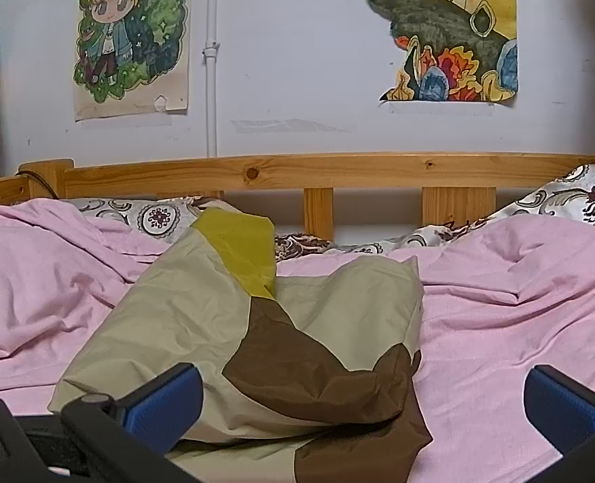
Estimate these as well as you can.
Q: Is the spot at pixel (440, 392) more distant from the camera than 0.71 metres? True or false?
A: false
